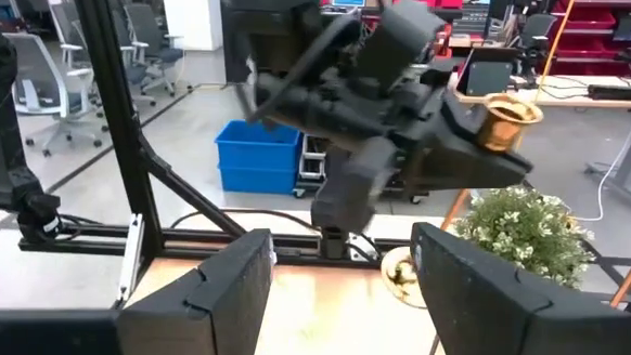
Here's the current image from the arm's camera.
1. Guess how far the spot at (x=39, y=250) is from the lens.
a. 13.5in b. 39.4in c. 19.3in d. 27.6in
d. 27.6in
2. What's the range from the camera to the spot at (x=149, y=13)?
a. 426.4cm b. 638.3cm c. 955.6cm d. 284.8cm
a. 426.4cm
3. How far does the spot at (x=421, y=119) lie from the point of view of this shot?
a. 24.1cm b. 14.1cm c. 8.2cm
a. 24.1cm
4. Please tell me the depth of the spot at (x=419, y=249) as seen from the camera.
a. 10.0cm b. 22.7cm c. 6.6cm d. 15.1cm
a. 10.0cm
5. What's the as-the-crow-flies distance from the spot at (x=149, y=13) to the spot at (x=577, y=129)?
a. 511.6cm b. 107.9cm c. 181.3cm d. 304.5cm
a. 511.6cm
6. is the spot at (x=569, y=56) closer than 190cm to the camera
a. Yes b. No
b. No
